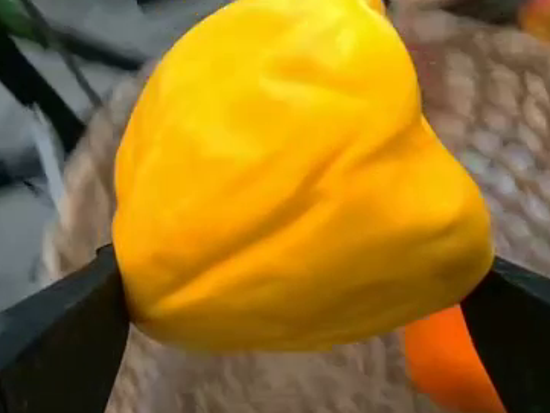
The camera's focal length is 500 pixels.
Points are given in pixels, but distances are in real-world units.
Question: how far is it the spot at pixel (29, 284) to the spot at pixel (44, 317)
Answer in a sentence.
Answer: Going straight from the spot at pixel (29, 284) to the spot at pixel (44, 317) covers 61.4 centimeters.

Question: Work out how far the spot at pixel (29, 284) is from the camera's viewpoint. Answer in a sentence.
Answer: Measured from the camera, the spot at pixel (29, 284) is 61.4 centimeters away.

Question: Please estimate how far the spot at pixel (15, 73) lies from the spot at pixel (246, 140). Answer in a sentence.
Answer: The direct distance between the spot at pixel (15, 73) and the spot at pixel (246, 140) works out to 55.5 centimeters.

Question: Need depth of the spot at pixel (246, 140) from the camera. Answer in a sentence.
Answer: The distance from the camera to the spot at pixel (246, 140) comes out to 8.8 centimeters.

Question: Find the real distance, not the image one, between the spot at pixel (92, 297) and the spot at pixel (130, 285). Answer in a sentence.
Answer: Taking depth into account, the spot at pixel (92, 297) and the spot at pixel (130, 285) are 1.3 centimeters apart.

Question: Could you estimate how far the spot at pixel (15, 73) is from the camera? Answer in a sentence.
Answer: The picture puts the spot at pixel (15, 73) at a depth of 54.1 centimeters.

